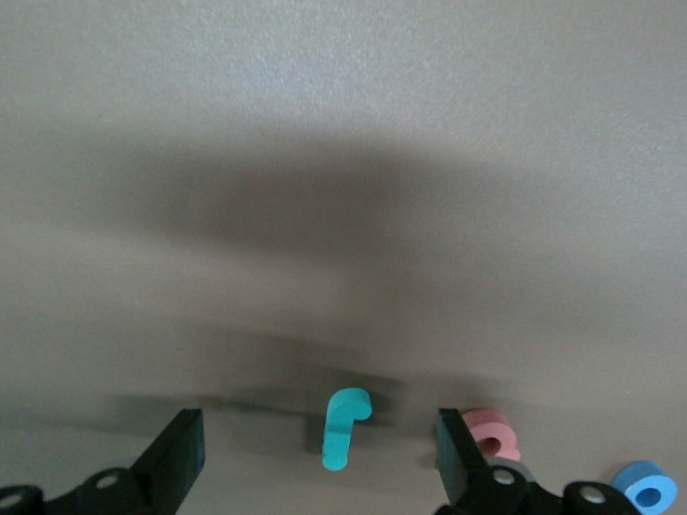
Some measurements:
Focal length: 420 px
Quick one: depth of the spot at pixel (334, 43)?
0.117 metres from the camera.
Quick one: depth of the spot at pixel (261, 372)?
0.149 metres from the camera.
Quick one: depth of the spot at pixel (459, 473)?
0.118 metres from the camera.
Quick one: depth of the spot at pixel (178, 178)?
0.126 metres from the camera.
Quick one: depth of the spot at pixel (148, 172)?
0.124 metres from the camera.
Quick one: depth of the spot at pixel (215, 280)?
0.137 metres from the camera.
